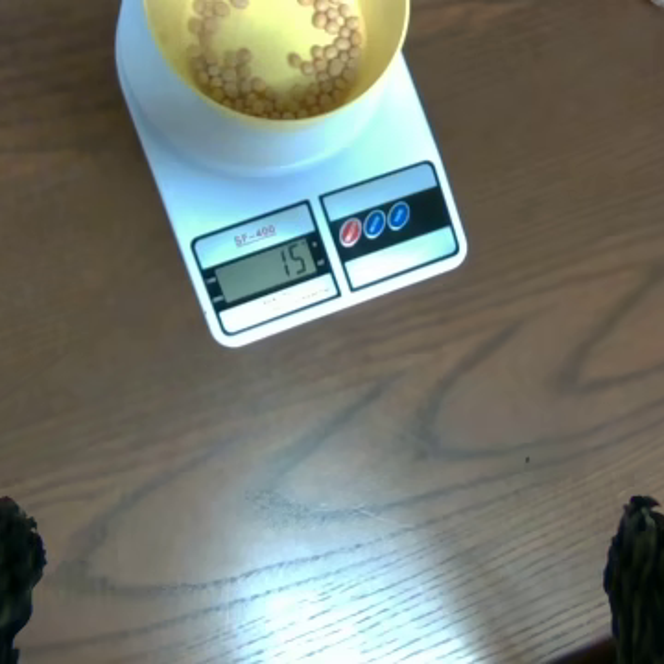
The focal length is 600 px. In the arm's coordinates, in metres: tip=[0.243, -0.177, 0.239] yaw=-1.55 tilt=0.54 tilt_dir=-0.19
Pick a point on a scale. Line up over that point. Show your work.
Scale: pixel (314, 218)
Going straight down, the gripper lands at: (269, 423)
Gap right in the image ≈ 0.020 m
Gap up in the image ≈ 0.113 m
Image right, in the arm's axes = (cos(yaw), sin(yaw)) = (cos(-1.55), sin(-1.55)) = (0.021, -1.000)
Image up, in the arm's axes = (-sin(yaw), cos(yaw)) = (1.000, 0.021)
Move = gap right * image right + gap up * image up = 0.020 * (0.021, -1.000) + 0.113 * (1.000, 0.021) = (0.113, -0.018) m
New position = tip + move = (0.243, -0.177) + (0.113, -0.018) = (0.356, -0.195) m
Length of the move = sqrt(0.113^2 + (-0.018)^2) = 0.114 m
Lined up already (within 0.02 m)? 0.114 >= 0.02, so no
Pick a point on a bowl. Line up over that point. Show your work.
Bowl: pixel (270, 28)
Going straight down, the gripper lands at: (269, 423)
Gap right in the image ≈ -0.006 m
Gap up in the image ≈ 0.203 m
Image right, in the arm's axes = (cos(yaw), sin(yaw)) = (cos(-1.55), sin(-1.55)) = (0.021, -1.000)
Image up, in the arm's axes = (-sin(yaw), cos(yaw)) = (1.000, 0.021)
Move = gap right * image right + gap up * image up = -0.006 * (0.021, -1.000) + 0.203 * (1.000, 0.021) = (0.203, 0.010) m
New position = tip + move = (0.243, -0.177) + (0.203, 0.010) = (0.446, -0.167) m
Length of the move = sqrt(0.203^2 + 0.010^2) = 0.203 m
Lined up already (within 0.02 m)? 0.203 >= 0.02, so no
